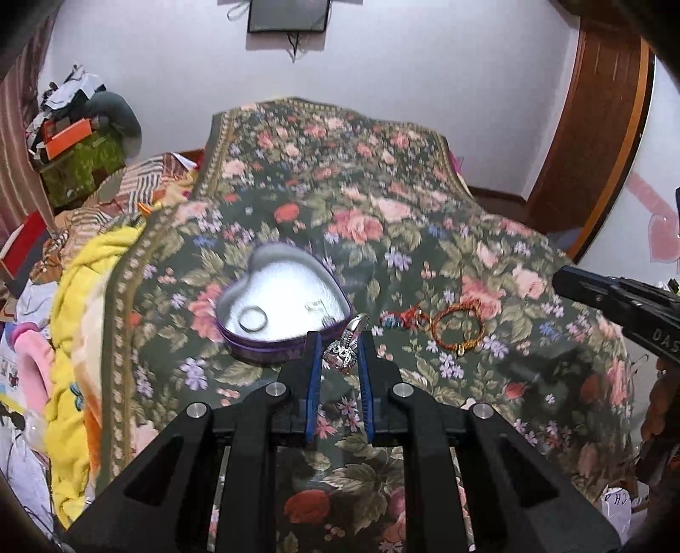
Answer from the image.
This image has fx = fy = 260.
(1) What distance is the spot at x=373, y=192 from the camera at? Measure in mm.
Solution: 342 millimeters
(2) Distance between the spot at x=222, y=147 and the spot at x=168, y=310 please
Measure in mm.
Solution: 460 millimeters
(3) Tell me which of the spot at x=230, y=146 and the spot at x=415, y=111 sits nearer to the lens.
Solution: The spot at x=230, y=146
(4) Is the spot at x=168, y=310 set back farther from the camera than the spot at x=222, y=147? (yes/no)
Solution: No
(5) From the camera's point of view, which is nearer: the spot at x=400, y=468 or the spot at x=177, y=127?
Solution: The spot at x=400, y=468
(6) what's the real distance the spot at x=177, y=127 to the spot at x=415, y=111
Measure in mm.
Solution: 1416 millimeters
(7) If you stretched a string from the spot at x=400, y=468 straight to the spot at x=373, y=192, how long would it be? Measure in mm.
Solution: 316 millimeters
